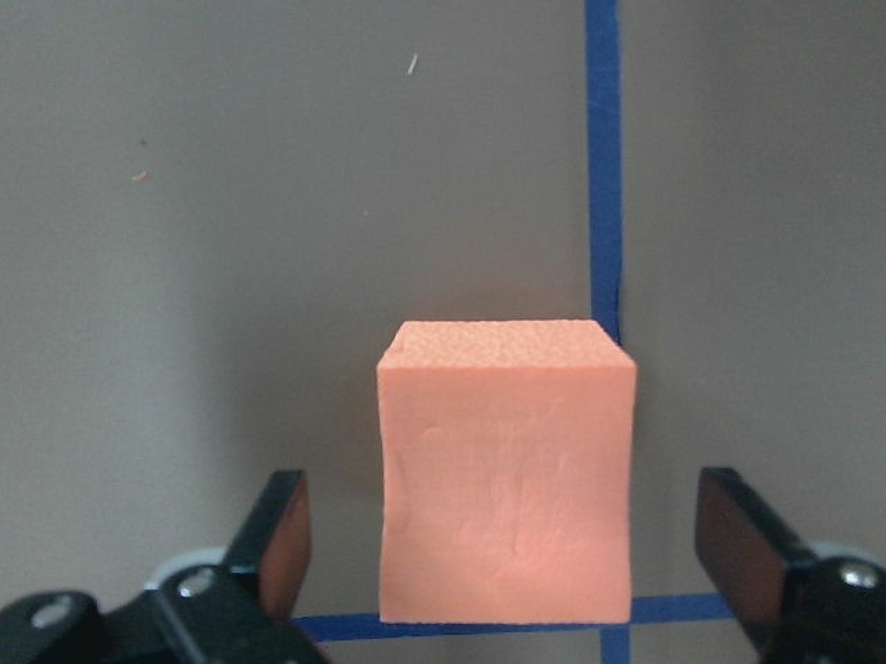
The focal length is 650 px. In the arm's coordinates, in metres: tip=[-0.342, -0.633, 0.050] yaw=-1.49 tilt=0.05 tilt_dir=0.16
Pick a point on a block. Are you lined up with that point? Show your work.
Block: at (505, 415)
Going straight down, the gripper lands at: (500, 486)
Error right in the image ~ 0.001 m
Error up in the image ~ 0.021 m
Image right, in the arm's axes = (cos(yaw), sin(yaw)) = (cos(-1.49), sin(-1.49)) = (0.081, -0.997)
Image up, in the arm's axes = (-sin(yaw), cos(yaw)) = (0.997, 0.081)
Move = error right * image right + error up * image up = 0.001 * (0.081, -0.997) + 0.021 * (0.997, 0.081) = (0.021, 0.001) m
New position = tip + move = (-0.342, -0.633) + (0.021, 0.001) = (-0.321, -0.632) m
Distance to move = sqrt(0.021**2 + 0.001**2) = 0.021 m
Lined up (within 0.02 m)? 0.021 >= 0.02, so no
